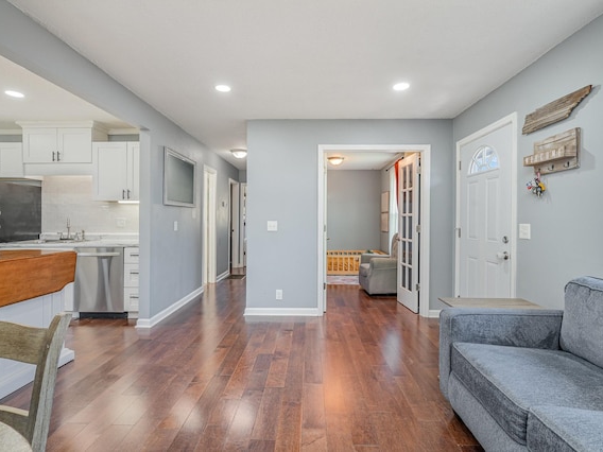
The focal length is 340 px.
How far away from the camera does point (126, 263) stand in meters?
4.04

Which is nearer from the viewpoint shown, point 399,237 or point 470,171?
point 470,171

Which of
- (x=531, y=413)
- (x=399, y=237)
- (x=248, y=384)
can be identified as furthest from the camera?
(x=399, y=237)

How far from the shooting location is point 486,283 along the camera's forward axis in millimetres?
3330

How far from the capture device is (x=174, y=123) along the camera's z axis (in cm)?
438

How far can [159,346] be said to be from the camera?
3.20 metres

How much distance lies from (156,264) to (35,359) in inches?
119

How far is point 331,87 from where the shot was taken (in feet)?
10.4

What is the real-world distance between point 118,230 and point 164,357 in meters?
2.46

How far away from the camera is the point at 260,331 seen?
3.62 metres

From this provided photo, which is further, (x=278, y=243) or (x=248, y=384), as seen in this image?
(x=278, y=243)

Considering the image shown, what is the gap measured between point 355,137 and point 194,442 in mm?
3504

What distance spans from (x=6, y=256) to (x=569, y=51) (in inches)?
162

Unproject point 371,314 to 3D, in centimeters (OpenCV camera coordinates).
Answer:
(89, 113, 431)

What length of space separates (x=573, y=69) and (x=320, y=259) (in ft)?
9.45

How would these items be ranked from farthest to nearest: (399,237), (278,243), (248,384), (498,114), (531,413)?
(399,237) → (278,243) → (498,114) → (248,384) → (531,413)

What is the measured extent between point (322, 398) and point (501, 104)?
2.97 meters

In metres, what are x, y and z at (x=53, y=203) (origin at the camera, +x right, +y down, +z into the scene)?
(-3.45, -0.32, 4.71)

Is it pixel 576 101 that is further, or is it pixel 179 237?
pixel 179 237

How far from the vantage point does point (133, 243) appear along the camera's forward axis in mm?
4133

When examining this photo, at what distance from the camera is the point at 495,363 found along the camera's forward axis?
5.44ft

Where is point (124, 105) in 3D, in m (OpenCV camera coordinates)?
(-1.68, -1.14, 3.21)

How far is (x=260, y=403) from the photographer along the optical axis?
7.14 feet
